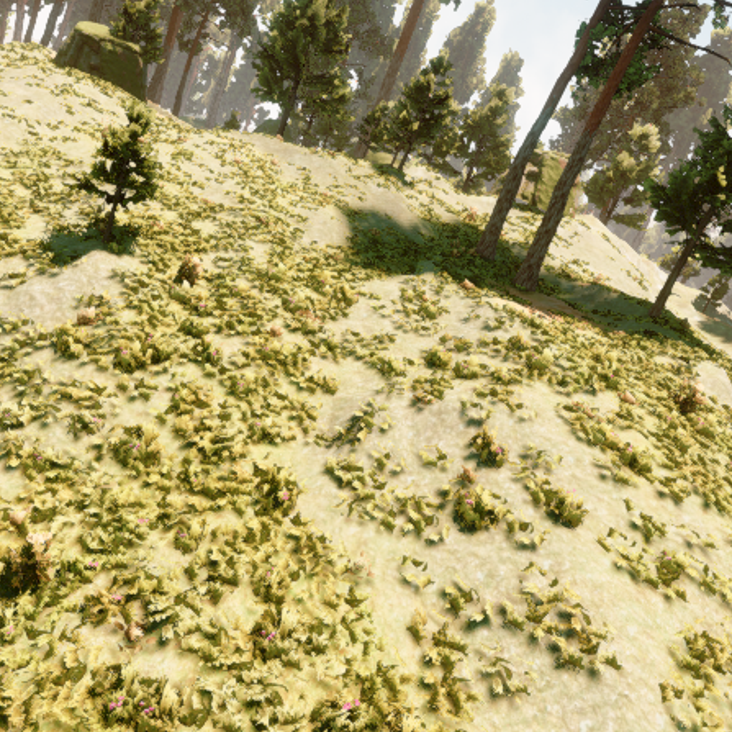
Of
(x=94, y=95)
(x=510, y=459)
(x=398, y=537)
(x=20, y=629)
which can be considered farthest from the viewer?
(x=94, y=95)

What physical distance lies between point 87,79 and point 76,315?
17.0 metres

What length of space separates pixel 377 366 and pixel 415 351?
122 cm

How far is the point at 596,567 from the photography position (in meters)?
8.27

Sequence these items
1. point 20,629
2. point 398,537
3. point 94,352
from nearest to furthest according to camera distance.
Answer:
point 20,629 → point 398,537 → point 94,352

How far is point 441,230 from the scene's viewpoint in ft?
75.9

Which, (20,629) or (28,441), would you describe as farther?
(28,441)

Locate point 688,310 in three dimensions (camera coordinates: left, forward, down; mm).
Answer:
(-22969, 37122, -4122)

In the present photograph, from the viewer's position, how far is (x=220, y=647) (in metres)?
6.94

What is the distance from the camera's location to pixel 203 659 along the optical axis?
268 inches

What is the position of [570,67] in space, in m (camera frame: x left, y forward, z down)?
(-7.92, 19.21, -11.57)

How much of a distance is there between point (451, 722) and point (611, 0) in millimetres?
23152

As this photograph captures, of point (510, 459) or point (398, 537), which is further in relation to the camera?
point (510, 459)

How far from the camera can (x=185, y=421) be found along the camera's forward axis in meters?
10.1

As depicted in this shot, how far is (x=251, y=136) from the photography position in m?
24.9

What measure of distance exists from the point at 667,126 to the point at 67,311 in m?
57.6

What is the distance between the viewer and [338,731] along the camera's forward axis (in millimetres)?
6294

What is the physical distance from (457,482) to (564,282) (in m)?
15.9

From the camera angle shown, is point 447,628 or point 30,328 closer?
point 447,628

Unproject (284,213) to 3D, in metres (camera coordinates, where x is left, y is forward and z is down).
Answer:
(2.98, 18.57, -5.60)

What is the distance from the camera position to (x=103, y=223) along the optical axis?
14.2 metres

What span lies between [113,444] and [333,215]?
1267cm

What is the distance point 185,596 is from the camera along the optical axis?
7330 mm
